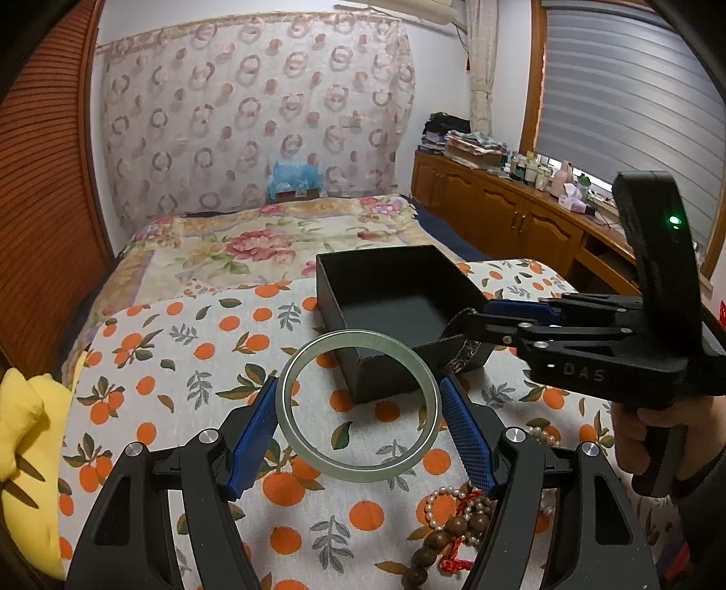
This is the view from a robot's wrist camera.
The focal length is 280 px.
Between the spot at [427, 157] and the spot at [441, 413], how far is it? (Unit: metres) 2.23
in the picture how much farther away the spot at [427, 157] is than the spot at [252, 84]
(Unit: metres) 0.62
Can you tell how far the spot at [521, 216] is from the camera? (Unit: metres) 1.28
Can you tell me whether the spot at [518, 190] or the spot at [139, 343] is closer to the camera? spot at [139, 343]
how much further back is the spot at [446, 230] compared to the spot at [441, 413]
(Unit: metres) 1.10
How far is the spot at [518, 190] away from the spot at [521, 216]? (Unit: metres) 0.14
